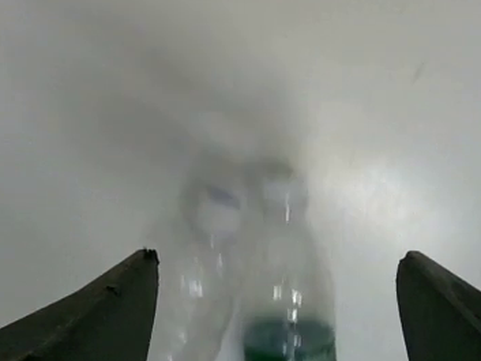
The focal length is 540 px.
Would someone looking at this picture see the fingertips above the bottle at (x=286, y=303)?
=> Yes.
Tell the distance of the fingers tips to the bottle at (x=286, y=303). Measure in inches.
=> Estimated at 9.4 inches.
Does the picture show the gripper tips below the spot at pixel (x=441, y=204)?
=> Yes.
